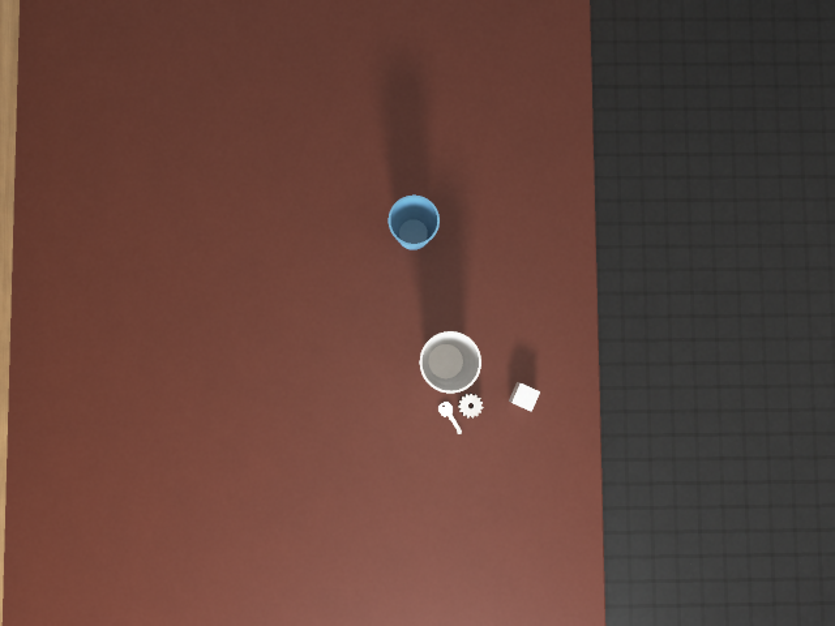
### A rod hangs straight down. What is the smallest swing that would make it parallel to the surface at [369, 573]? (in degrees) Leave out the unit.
90

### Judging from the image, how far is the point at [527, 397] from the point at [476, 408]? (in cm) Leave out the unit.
7.5

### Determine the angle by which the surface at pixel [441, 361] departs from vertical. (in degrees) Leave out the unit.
90

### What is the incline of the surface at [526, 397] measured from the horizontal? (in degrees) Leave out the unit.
0

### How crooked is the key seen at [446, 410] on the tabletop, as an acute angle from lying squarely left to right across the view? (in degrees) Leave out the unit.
59

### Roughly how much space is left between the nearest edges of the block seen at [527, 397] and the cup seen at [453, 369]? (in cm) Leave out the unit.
7.7

